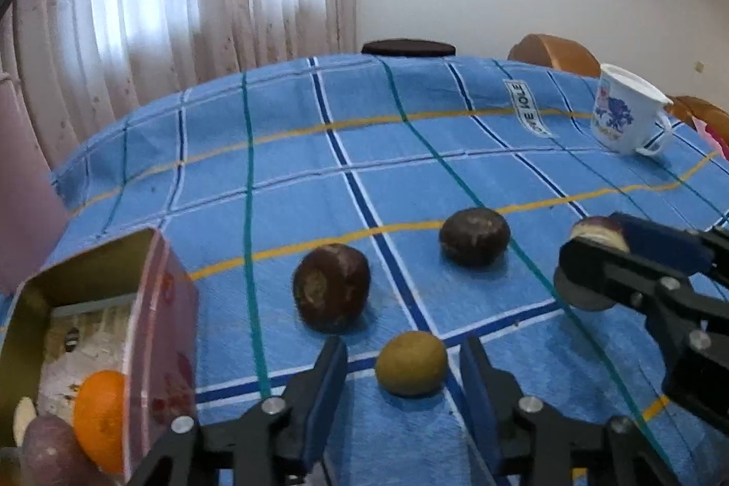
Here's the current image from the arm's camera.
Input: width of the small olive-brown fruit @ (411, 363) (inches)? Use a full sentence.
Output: The estimated width of the small olive-brown fruit @ (411, 363) is 1.1 in.
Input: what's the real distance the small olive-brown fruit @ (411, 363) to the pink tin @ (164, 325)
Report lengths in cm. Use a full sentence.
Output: The actual distance between the small olive-brown fruit @ (411, 363) and the pink tin @ (164, 325) is close to 10.7 cm.
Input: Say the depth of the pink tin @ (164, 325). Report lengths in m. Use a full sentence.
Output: The pink tin @ (164, 325) is at a depth of 0.107 m.
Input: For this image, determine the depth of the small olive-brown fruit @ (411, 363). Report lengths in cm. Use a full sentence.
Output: The distance between the lens and the small olive-brown fruit @ (411, 363) is 11.0 cm.
